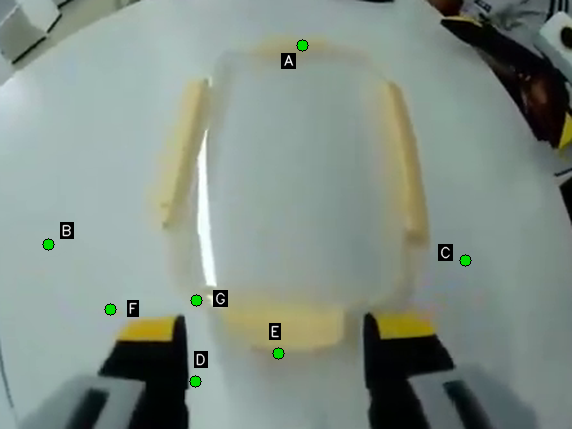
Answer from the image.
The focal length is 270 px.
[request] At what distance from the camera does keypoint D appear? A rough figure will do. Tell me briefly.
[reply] From the lens, keypoint D is about 13 centimetres away.
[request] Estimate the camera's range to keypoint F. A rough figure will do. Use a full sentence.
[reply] The distance from the camera to keypoint F is 15 centimetres.
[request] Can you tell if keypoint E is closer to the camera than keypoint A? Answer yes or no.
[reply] yes
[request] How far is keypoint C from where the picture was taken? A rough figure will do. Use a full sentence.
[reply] The image puts keypoint C at a depth of 15 centimetres.
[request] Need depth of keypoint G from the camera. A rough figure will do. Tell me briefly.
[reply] Keypoint G is at a depth of 15 centimetres.
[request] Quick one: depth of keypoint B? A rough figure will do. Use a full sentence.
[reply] The image puts keypoint B at a depth of 17 centimetres.
